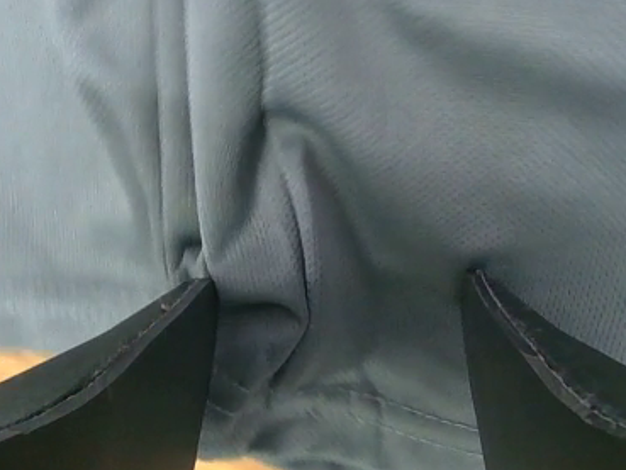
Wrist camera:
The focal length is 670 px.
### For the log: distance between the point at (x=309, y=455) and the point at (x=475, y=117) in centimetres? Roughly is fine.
10

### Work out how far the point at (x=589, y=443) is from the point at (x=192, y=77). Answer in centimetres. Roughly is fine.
11

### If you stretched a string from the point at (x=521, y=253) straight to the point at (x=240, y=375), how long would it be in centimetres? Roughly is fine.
7

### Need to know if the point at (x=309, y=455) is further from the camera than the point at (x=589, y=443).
yes

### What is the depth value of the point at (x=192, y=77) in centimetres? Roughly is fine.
14

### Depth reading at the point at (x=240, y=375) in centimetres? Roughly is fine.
17

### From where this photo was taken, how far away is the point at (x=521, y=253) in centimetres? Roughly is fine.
14

